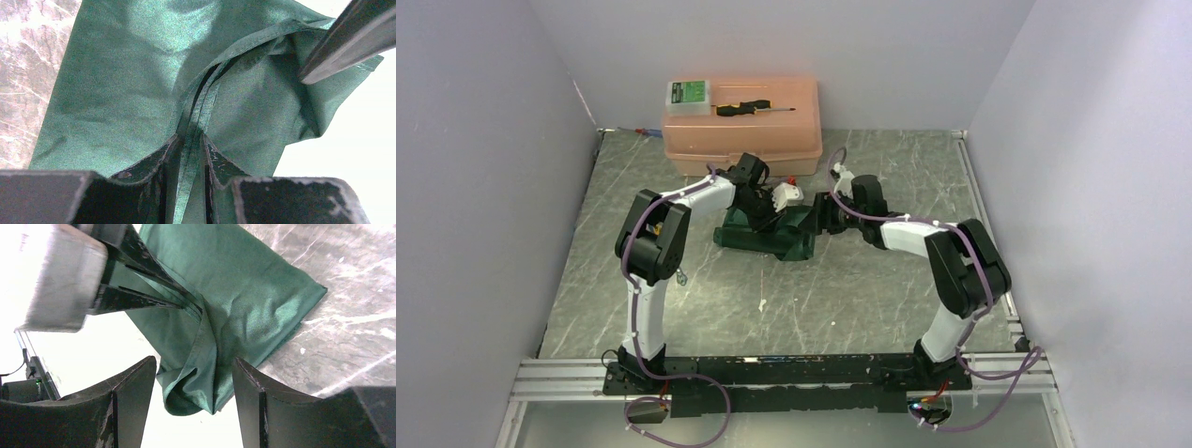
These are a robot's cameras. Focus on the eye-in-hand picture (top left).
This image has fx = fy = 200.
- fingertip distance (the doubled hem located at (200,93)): 33 mm.
